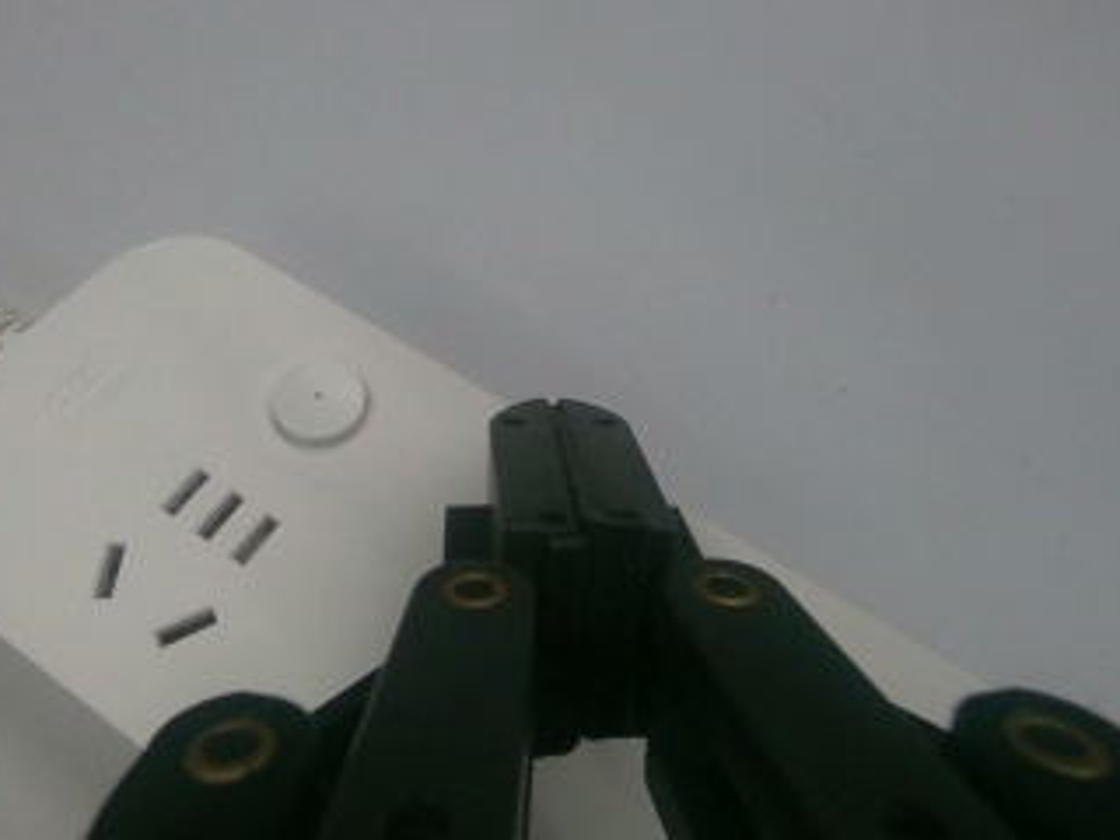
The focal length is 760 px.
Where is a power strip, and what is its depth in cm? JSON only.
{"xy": [173, 488], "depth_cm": 10.7}
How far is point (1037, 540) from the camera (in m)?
0.15
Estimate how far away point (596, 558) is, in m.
0.07
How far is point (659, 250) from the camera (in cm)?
17.5
